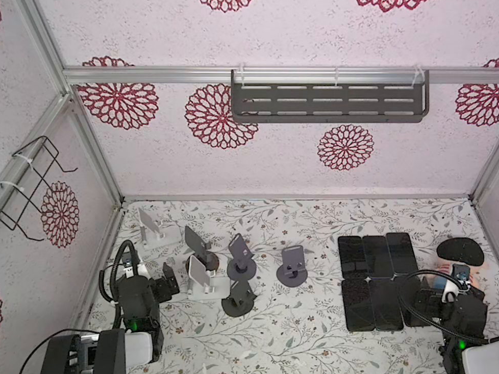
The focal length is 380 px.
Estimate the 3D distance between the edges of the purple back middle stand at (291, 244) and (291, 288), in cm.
13.2
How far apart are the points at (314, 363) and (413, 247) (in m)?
0.461
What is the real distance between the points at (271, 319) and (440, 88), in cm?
74.5
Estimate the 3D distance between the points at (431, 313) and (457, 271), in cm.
12.8
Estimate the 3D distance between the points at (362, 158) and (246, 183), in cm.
37.9
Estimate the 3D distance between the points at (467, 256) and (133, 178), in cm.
100.7
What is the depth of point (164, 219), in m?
1.189
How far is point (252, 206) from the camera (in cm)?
121.7
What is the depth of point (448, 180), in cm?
124.6
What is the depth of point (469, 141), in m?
1.131
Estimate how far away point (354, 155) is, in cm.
117.4
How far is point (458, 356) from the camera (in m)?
0.713
